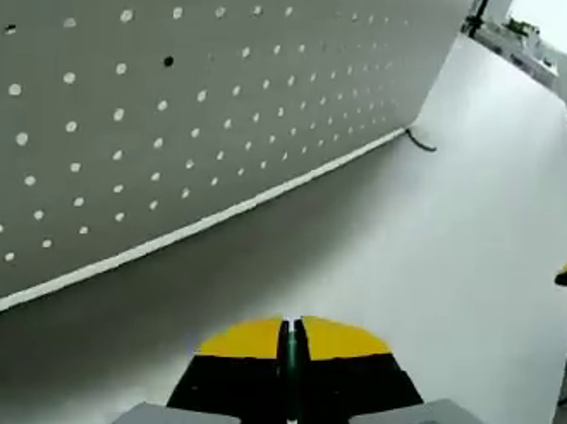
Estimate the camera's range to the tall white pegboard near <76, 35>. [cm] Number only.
11.7

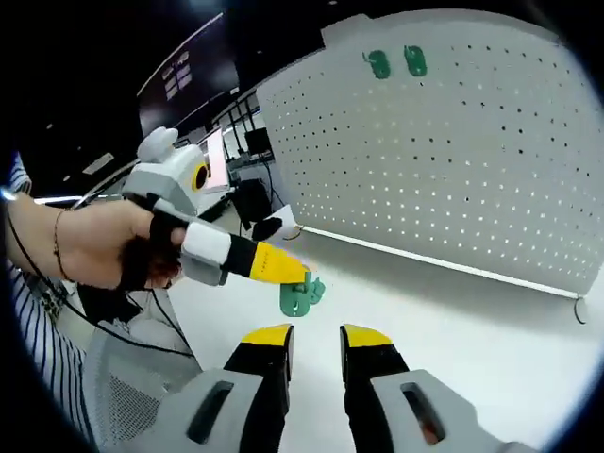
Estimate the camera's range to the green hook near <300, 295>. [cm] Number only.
15.7

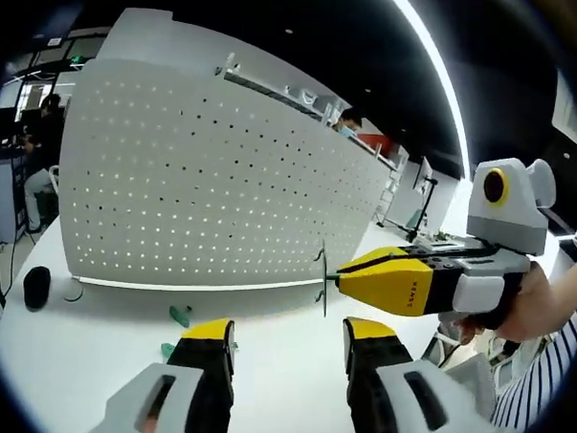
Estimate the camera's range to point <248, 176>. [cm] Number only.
32.0

